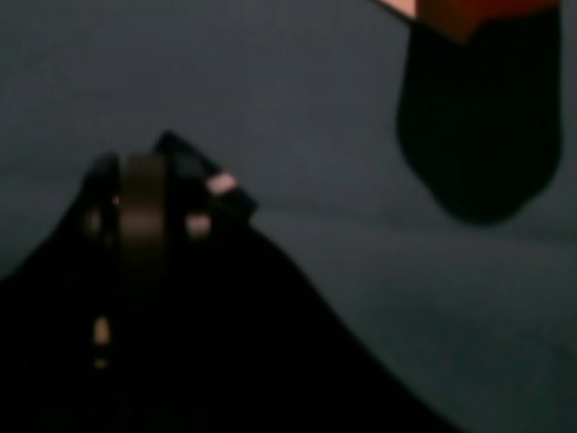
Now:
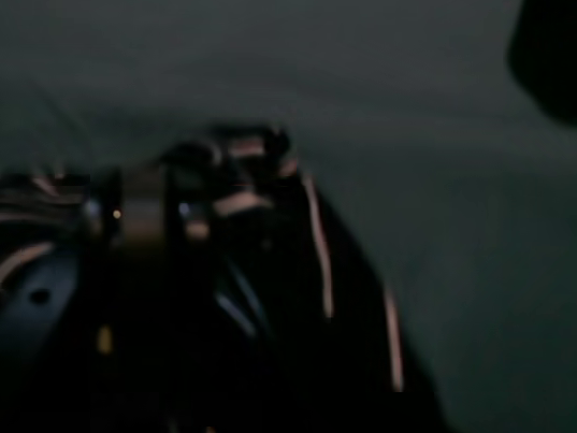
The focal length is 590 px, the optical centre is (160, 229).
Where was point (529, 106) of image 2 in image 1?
[421, 199]
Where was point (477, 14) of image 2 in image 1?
[354, 67]
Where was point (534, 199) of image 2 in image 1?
[433, 327]
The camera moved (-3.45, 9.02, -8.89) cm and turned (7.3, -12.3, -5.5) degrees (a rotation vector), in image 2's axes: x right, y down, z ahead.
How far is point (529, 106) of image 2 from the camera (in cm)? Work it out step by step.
Same point in image 1: (421, 199)
Lens distortion: small
Without the rotation = (421, 199) rotated by (-7.3, 12.3, 5.5) degrees = (591, 311)
Shift in y = 311 - 106 = 205 px
Pixels from centre = 311 - 229 = 82 px
Depth = (focal length * move down - pixels from centre * move ahead) / shift = (590 * 9.02 - 82 * (-8.89)) / 205 = (5321.8 - (-728.98)) / 205 = 6050.78 / 205 = 29.5 cm
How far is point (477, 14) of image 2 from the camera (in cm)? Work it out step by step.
Same point in image 1: (354, 67)
Lens distortion: small
Without the rotation = (354, 67) rotated by (-7.3, 12.3, 5.5) degrees = (513, 160)
Shift in y = 160 - 14 = 146 px
Pixels from centre = 160 - 229 = -69 px
Depth = (focal length * move down - pixels from centre * move ahead) / shift = (590 * 9.02 - (-69) * (-8.89)) / 146 = (5321.8 - 613.41) / 146 = 4708.39 / 146 = 32.2 cm
